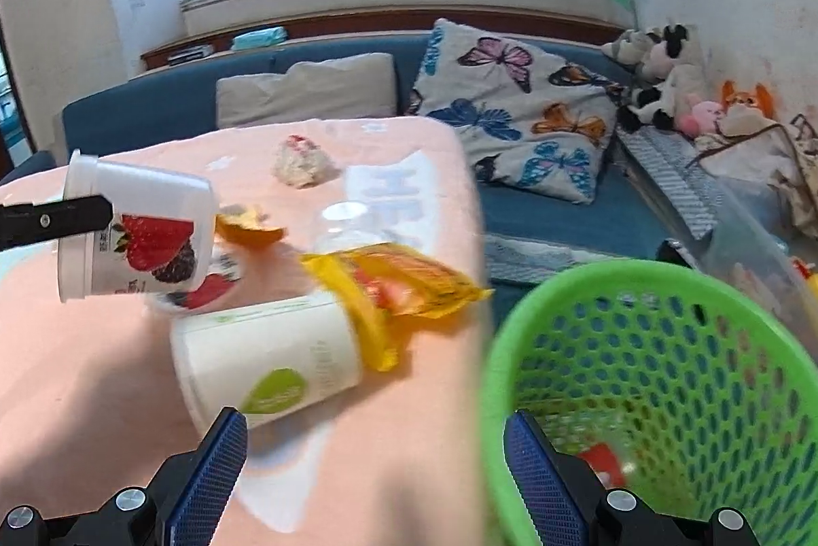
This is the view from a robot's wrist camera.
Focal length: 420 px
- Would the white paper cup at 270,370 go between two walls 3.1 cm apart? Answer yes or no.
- No
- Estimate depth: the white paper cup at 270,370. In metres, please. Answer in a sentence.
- Relative to the camera, the white paper cup at 270,370 sits at a depth of 0.182 m.
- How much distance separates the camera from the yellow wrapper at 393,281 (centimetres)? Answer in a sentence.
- The yellow wrapper at 393,281 lies at roughly 23.7 cm from the camera.
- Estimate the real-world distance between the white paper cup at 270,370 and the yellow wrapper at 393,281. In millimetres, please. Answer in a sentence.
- In the real scene, the white paper cup at 270,370 and the yellow wrapper at 393,281 are separated by 90 mm, point to point.
